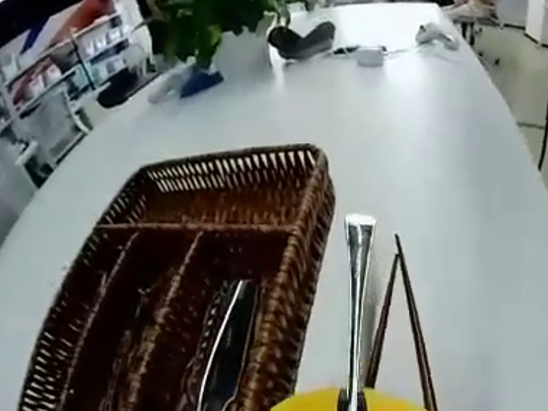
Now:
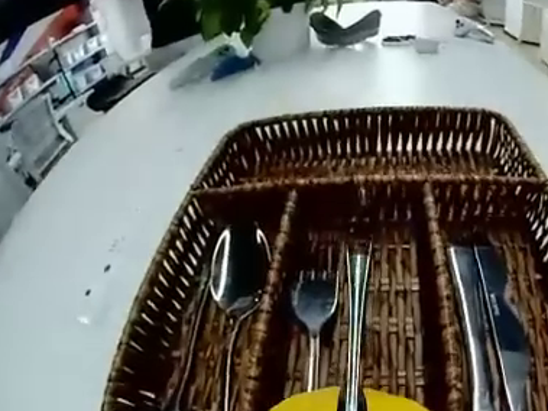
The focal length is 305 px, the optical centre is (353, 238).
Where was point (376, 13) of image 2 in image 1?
[328, 26]
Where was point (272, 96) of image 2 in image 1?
[208, 121]
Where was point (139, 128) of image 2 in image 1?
[116, 143]
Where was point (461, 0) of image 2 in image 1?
[474, 2]
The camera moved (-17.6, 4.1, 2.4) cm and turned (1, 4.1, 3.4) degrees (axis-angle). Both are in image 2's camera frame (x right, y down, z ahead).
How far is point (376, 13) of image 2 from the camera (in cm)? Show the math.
Same point in image 1: (328, 26)
Lens distortion: too large to triangulate
Estimated depth ≈ 54.2 cm
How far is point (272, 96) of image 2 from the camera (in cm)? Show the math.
Same point in image 1: (208, 121)
Lens distortion: too large to triangulate
Estimated depth ≈ 42.8 cm
